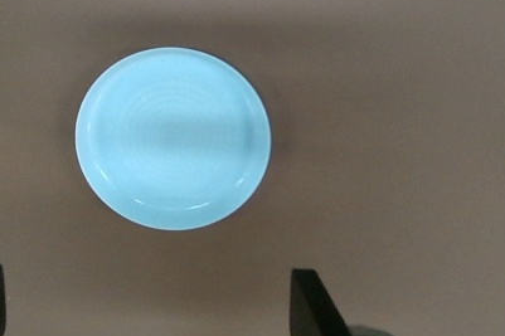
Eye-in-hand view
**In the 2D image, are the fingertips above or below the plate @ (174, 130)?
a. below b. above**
a

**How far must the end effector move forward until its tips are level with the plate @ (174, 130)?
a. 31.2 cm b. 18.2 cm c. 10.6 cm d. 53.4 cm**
a

